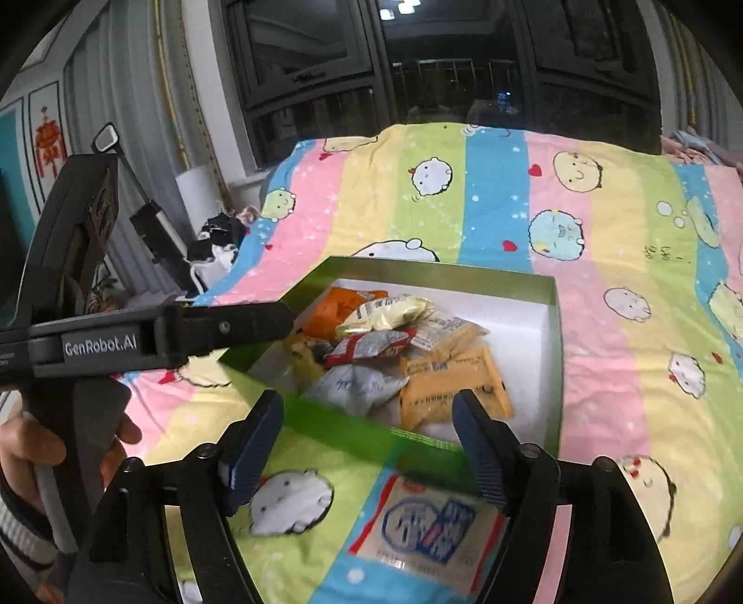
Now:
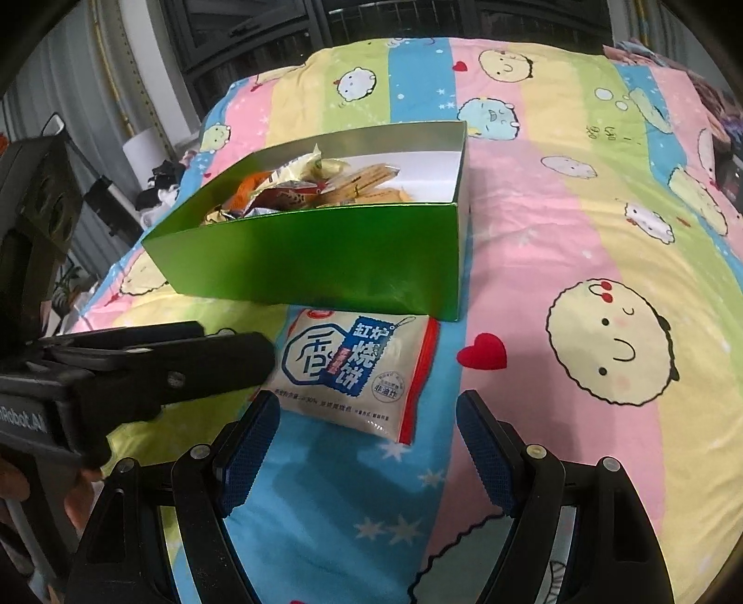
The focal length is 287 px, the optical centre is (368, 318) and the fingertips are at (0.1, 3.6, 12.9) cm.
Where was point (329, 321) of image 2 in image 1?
[422, 497]
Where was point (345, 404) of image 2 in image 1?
[436, 570]
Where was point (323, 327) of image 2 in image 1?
[418, 502]
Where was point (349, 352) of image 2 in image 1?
[441, 530]
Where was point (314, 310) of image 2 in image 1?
[408, 482]
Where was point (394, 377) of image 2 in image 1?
[475, 554]
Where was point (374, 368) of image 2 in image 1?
[459, 544]
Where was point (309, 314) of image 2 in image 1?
[404, 485]
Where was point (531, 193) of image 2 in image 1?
[595, 350]
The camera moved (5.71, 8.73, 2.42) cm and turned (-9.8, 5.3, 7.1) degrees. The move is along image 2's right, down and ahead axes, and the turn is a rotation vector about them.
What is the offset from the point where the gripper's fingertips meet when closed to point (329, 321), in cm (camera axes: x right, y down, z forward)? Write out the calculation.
In image 1: (422, 497)
Lens distortion: too large to triangulate
Depth ~ 16.5 cm
Right of the camera = (x - centre x) * depth / focal length = (329 - 368) * 16.5 / 287 = -2.2 cm
Down from the camera = (y - centre y) * depth / focal length = (321 - 318) * 16.5 / 287 = 0.2 cm
Offset = (right, down, depth) - fingertips = (-2.2, 0.2, 16.5) - (0.1, 3.6, 12.9) = (-2.3, -3.4, 3.6) cm
Between the fingers? no
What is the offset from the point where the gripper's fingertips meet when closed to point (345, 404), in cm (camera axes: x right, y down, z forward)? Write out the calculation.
In image 1: (436, 570)
Lens distortion: too large to triangulate
Depth ~ 12.7 cm
Right of the camera ~ -1.1 cm
Down from the camera ~ 4.0 cm
Offset = (right, down, depth) - fingertips = (-1.1, 4.0, 12.7) - (0.1, 3.6, 12.9) = (-1.2, 0.4, -0.2) cm
Between the fingers? yes
